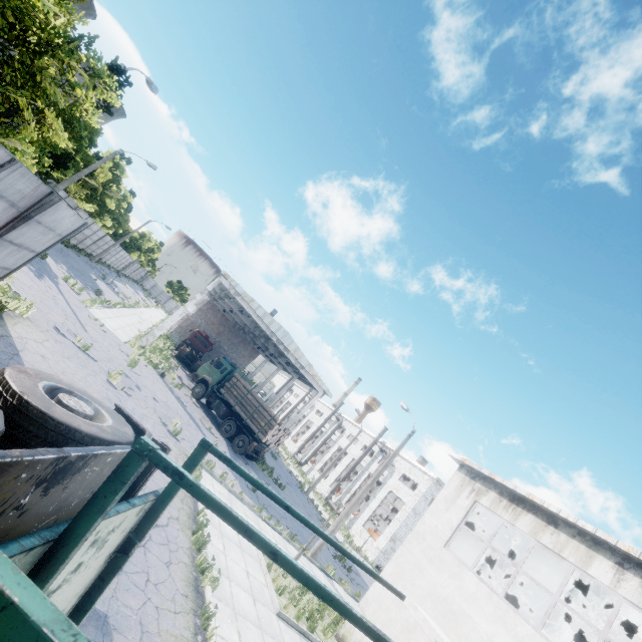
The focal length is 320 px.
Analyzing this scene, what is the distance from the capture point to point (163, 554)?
24.3ft

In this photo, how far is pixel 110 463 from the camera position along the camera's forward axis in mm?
2602

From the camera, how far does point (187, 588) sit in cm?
718

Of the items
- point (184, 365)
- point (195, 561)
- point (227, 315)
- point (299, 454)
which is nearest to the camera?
point (195, 561)

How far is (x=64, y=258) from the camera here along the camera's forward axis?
27.1 meters

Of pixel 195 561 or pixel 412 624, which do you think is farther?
pixel 412 624

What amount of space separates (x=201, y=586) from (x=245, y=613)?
5.31 feet

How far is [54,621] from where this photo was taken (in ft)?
2.36

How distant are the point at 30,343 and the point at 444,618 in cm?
1568

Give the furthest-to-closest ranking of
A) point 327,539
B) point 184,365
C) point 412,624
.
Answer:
1. point 184,365
2. point 412,624
3. point 327,539

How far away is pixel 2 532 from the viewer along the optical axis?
6.30ft

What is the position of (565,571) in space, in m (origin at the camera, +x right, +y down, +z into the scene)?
(12.42, 12.73, 16.33)

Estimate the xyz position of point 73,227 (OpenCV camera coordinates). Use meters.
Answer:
(-8.82, -3.34, 11.45)

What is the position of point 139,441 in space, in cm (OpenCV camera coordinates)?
(-122, 81, 216)

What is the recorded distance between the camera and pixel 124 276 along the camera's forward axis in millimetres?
66312

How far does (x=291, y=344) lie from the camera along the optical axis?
27.2 metres

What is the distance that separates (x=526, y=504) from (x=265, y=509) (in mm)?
12414

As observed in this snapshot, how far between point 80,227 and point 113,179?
27062mm

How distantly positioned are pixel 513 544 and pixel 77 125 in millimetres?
23966

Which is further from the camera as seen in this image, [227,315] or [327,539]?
[227,315]

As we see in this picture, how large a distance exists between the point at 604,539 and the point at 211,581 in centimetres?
1054

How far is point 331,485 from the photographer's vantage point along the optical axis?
4550 cm

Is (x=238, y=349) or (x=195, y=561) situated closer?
(x=195, y=561)
